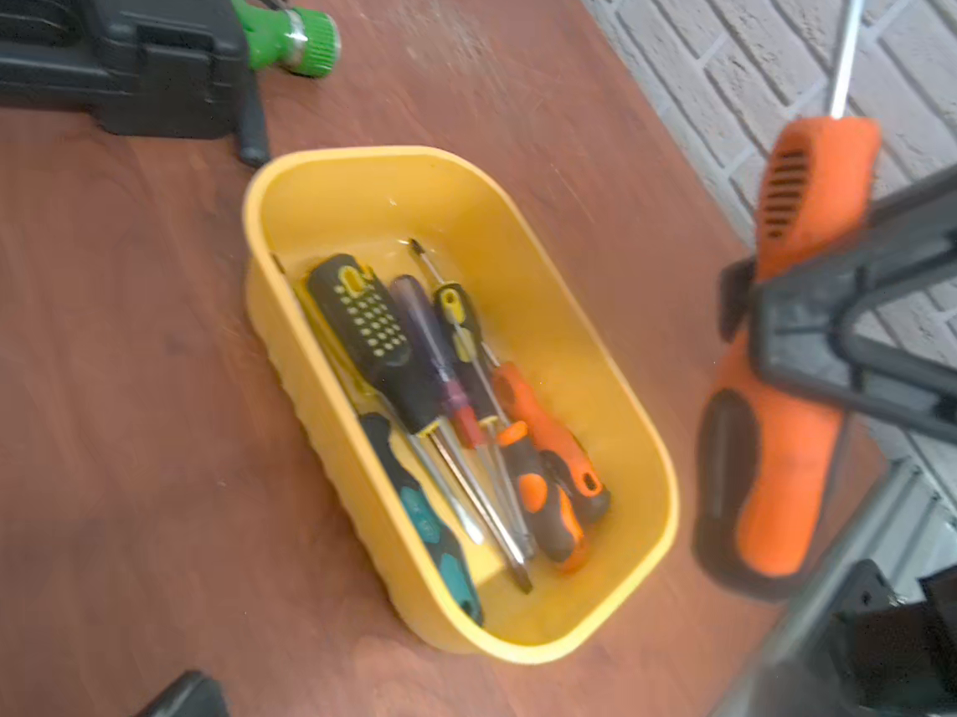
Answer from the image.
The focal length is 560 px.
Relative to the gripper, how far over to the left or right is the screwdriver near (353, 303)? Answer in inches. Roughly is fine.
Just about 3 in left.
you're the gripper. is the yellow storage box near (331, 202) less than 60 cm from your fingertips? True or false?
True
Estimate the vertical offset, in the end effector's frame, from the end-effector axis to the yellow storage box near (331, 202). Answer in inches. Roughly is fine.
It's 1 in up in the gripper's frame.
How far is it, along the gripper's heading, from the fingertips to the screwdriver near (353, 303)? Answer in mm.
Looks like 185 mm.
